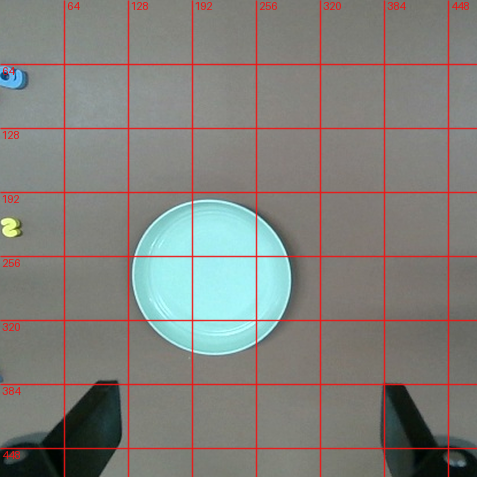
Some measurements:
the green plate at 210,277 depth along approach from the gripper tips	40.9 cm
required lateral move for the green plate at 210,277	Left
